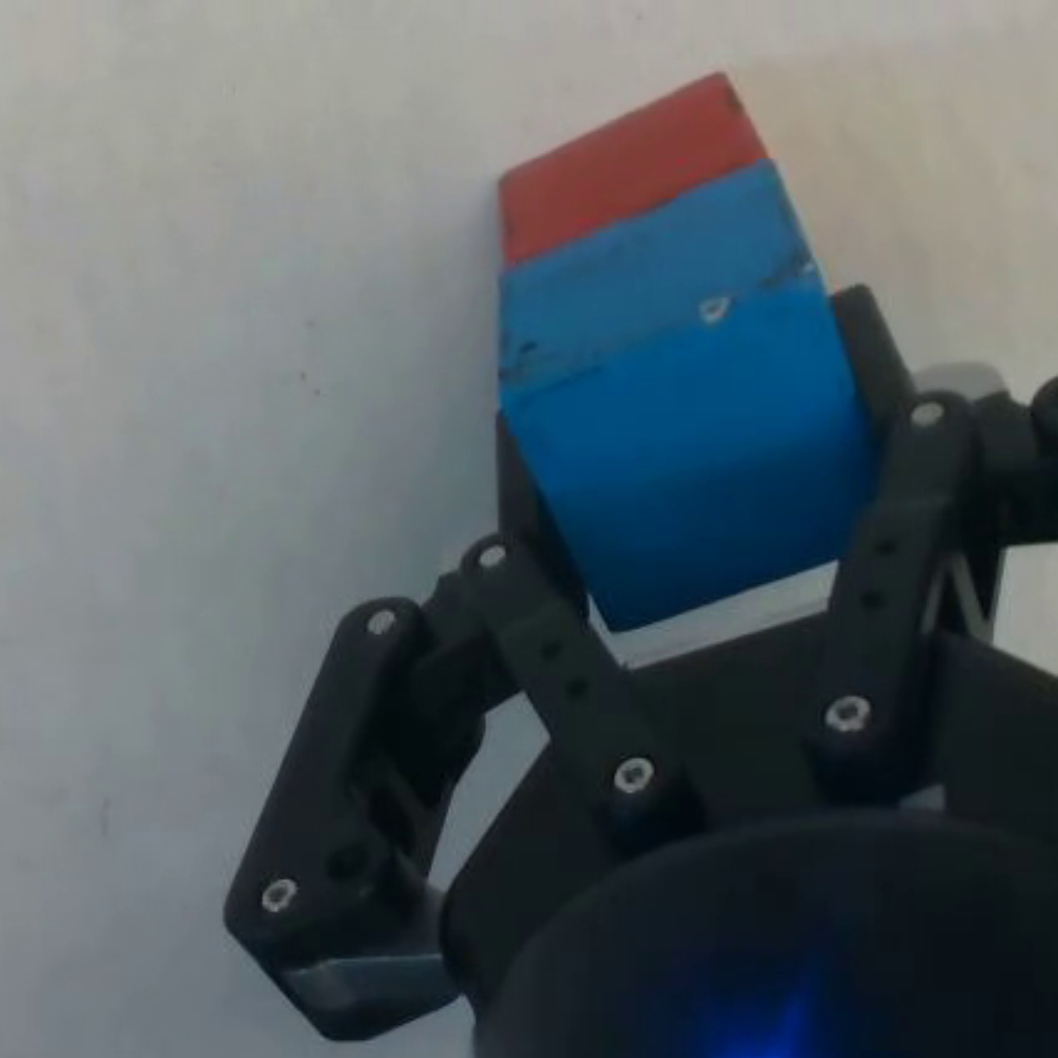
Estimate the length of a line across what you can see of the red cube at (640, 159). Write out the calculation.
Physical size ≈ 4.9 cm
Endpoints: (502, 218), (746, 115)
Size in pixels = √((746 − 502)² + (218 − 115)²) = 265 px
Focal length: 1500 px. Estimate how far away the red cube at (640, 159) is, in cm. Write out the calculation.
Distance from the camera = focal length × physical size ÷ size in pixels = 1500 × 4.9 ÷ 265 = 27.7 cm
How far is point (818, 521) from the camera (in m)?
0.208
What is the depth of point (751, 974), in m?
0.114
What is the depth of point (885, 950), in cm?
11.2
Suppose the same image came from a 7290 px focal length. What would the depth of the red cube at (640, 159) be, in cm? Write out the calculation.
Distance from the camera = focal length × physical size ÷ size in pixels = 7290 × 4.9 ÷ 265 = 134.8 cm
